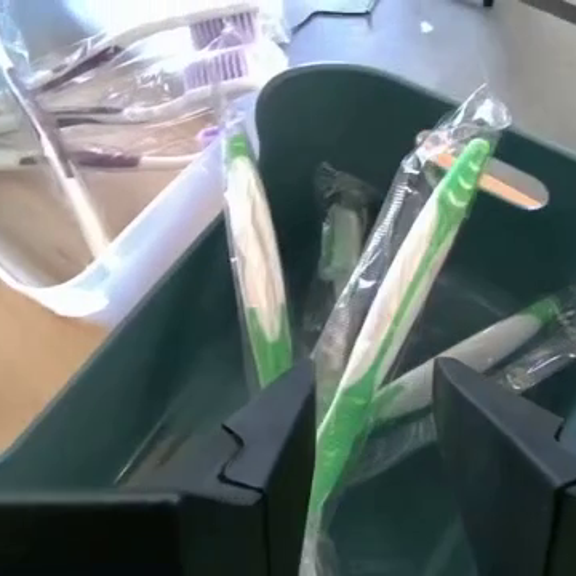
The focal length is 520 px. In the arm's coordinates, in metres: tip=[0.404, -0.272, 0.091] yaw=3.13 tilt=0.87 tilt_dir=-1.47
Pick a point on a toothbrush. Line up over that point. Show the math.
Toothbrush: at (407, 285)
Spot straight below the gripper: (392, 439)
Offset right in the image ≈ 0.007 m
Offset up in the image ≈ 0.034 m
Image right, in the arm's axes = (cos(yaw), sin(yaw)) = (cos(3.13), sin(3.13)) = (-1.000, 0.012)
Image up, in the arm's axes = (-sin(yaw), cos(yaw)) = (-0.012, -1.000)
Move = offset right × image right + offset up × image up = 0.007 × (-1.000, 0.012) + 0.034 × (-0.012, -1.000) = (-0.007, -0.034) m
Goal = tip + move = (0.404, -0.272) + (-0.007, -0.034) = (0.397, -0.306) m
Distance to move = √((-0.007)² + (-0.034)²) = 0.035 m
Lined up already (within 0.02 m)? 0.035 ≥ 0.02, so no
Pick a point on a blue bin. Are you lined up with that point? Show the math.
Blue bin: at (157, 386)
Spot straight below the gripper: (392, 439)
Offset right in the image ≈ -0.083 m
Offset up in the image ≈ 0.022 m
Image right, in the arm's axes = (cos(yaw), sin(yaw)) = (cos(3.13), sin(3.13)) = (-1.000, 0.012)
Image up, in the arm's axes = (-sin(yaw), cos(yaw)) = (-0.012, -1.000)
Move = offset right × image right + offset up × image up = -0.083 × (-1.000, 0.012) + 0.022 × (-0.012, -1.000) = (0.083, -0.023) m
Goal = tip + move = (0.404, -0.272) + (0.083, -0.023) = (0.487, -0.295) m
Distance to move = √(0.083² + (-0.023)²) = 0.086 m
Lined up (within 0.02 m)? 0.086 ≥ 0.02, so no
